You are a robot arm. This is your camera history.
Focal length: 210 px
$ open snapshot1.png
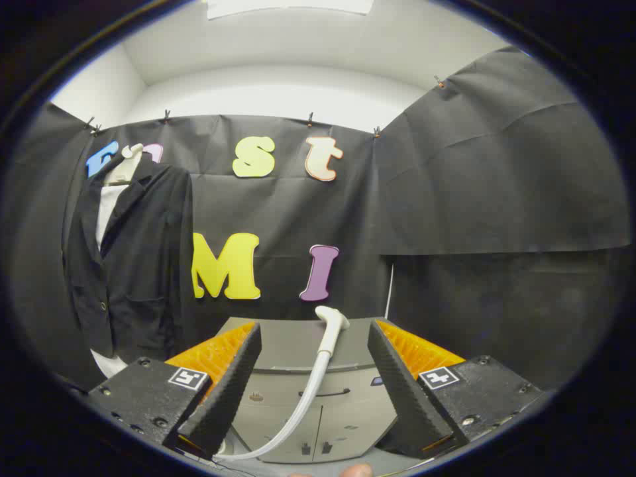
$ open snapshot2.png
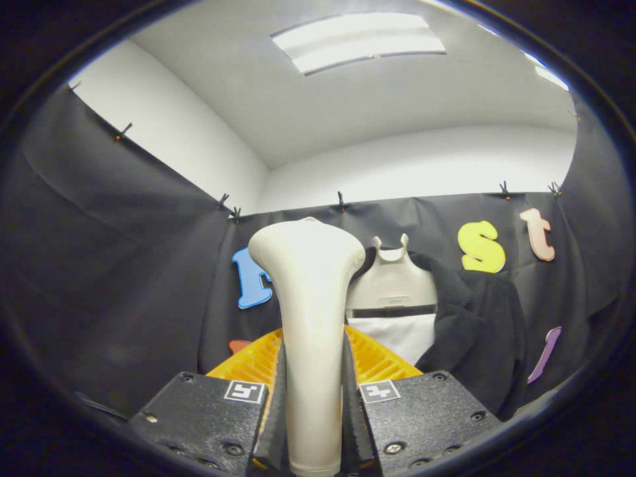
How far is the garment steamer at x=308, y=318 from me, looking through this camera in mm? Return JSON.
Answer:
{"answer_mm": 112}
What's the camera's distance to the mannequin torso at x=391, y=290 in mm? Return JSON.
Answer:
{"answer_mm": 286}
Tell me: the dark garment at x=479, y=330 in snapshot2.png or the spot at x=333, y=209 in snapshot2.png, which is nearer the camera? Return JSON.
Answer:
{"answer": "dark garment at x=479, y=330 in snapshot2.png"}
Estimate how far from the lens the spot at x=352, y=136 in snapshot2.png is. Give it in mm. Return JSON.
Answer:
{"answer_mm": 1744}
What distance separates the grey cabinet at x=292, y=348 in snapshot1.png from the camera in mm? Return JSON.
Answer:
{"answer_mm": 448}
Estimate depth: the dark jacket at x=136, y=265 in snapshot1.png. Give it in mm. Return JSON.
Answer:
{"answer_mm": 349}
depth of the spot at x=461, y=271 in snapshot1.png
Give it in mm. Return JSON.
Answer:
{"answer_mm": 557}
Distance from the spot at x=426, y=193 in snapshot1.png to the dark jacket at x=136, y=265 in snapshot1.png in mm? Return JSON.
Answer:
{"answer_mm": 905}
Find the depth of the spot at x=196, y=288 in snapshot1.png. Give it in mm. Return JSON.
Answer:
{"answer_mm": 784}
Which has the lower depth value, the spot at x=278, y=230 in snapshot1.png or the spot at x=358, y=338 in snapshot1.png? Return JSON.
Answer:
{"answer": "spot at x=358, y=338 in snapshot1.png"}
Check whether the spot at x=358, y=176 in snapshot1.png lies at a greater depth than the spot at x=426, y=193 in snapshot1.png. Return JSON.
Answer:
{"answer": true}
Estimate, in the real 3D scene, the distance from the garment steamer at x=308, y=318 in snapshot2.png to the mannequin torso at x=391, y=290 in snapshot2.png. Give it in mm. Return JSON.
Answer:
{"answer_mm": 210}
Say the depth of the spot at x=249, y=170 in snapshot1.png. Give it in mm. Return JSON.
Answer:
{"answer_mm": 897}
